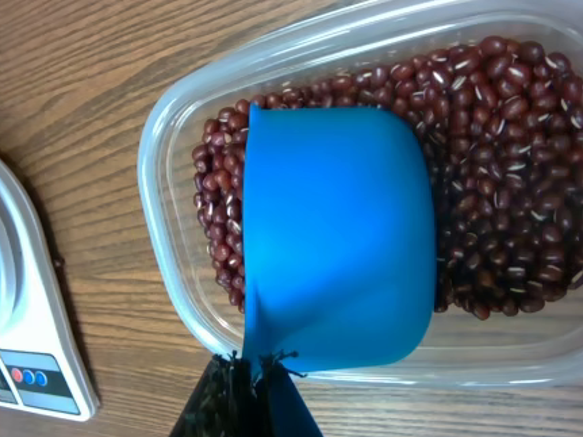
### I want to know how far the surface at (199, 336) is from the camera.
17.0 cm

### Where along the depth axis is the beans near (505, 157), counting from the camera?
14.5 cm

### Find the depth of the surface at (76, 34).
24.4 cm

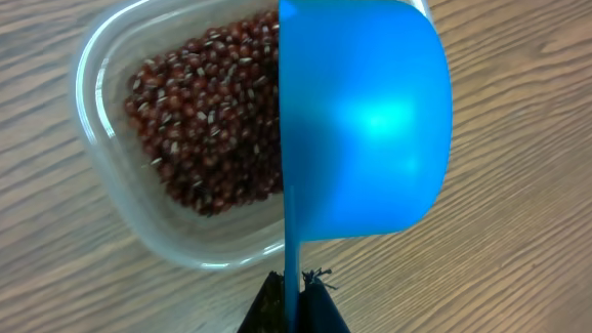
### I want to know how far the surface at (1, 289) is from the camera.
17.7 cm

### Where along the depth axis is the surface at (107, 32), counting from the camera?
18.0 cm

### Find the depth of the surface at (487, 253).
28.4 cm

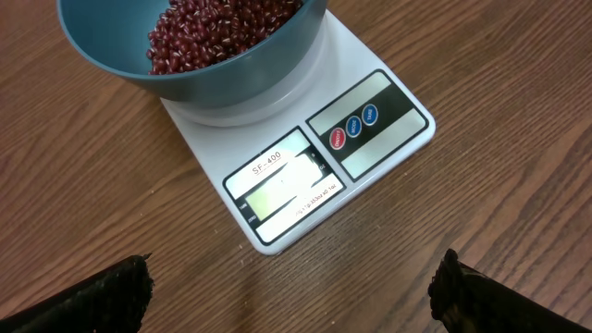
### I want to know how far the bowl near (214, 84) is from the camera.
15.4 cm

### Where along the depth axis is the scale near (305, 176), counting from the camera?
20.5 cm

### Find the depth of the surface at (388, 317).
18.8 cm

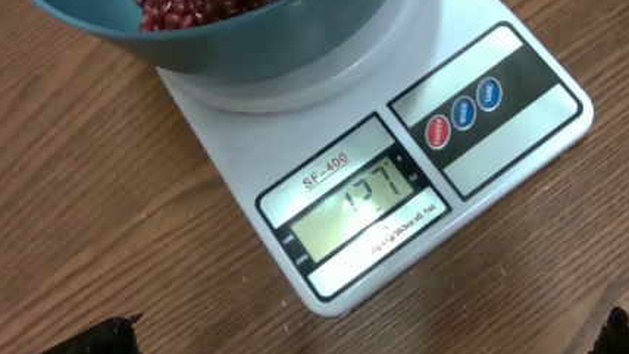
### I want to know how far the white scale near (512, 118) is from the camera.
19.9 cm

### Where along the depth axis is the surface at (149, 332), counting from the camera?
23.1 cm

### Find the depth of the surface at (232, 140).
22.6 cm

